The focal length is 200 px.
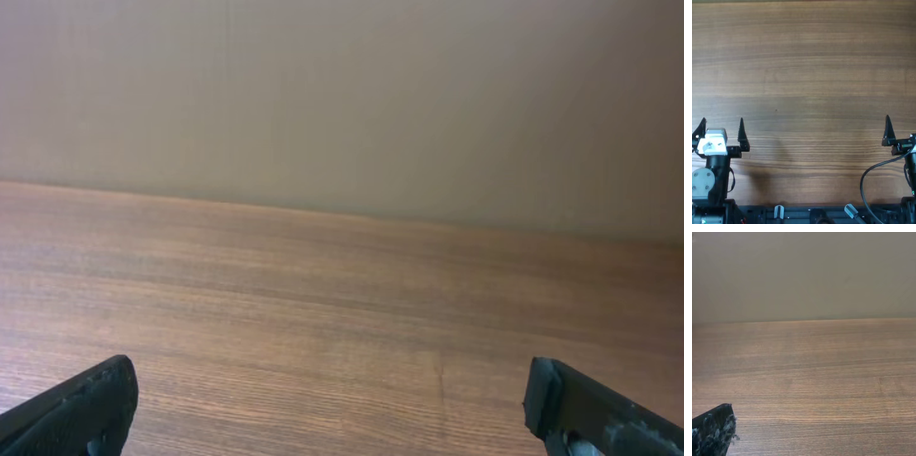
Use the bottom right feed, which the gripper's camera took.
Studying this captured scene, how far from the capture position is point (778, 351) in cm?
49.1

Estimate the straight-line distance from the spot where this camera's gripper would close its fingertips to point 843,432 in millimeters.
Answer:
207

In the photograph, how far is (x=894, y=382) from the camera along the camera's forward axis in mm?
347

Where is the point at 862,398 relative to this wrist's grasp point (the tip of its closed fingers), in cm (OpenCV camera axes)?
(8.4, 5.7, 23.1)

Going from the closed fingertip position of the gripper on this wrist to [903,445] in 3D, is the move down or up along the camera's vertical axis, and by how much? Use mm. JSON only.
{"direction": "down", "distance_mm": 98}

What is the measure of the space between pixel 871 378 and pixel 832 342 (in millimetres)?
160

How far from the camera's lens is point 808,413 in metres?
0.31

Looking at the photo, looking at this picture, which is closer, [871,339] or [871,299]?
[871,339]

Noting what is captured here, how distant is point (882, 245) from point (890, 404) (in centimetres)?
42.4

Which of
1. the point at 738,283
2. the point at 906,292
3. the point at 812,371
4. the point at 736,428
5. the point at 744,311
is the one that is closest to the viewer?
the point at 736,428

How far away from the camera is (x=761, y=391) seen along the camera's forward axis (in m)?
0.38

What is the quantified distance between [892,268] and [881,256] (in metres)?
0.05

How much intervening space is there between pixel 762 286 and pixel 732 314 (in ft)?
0.45

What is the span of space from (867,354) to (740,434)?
284 millimetres

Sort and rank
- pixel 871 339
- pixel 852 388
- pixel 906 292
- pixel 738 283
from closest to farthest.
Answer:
1. pixel 852 388
2. pixel 871 339
3. pixel 906 292
4. pixel 738 283

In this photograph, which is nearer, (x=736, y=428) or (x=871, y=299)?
(x=736, y=428)

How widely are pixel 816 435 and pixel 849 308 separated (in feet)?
1.40

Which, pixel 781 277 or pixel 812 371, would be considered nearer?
pixel 812 371

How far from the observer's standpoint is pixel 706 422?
81mm

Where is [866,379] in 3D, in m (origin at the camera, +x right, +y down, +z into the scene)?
(0.117, 0.066, 0.366)

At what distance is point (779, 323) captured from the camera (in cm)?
63.3

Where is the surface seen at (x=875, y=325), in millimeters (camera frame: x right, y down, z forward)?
(206, -55, 561)

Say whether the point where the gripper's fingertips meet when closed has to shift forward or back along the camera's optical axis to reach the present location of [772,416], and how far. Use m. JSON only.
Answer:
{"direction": "forward", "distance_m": 0.225}

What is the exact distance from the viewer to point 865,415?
294 mm

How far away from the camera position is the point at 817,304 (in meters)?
0.62

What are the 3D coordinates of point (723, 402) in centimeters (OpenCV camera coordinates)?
(-13.4, 9.9, 36.2)

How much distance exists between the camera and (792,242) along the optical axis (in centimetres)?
54.7
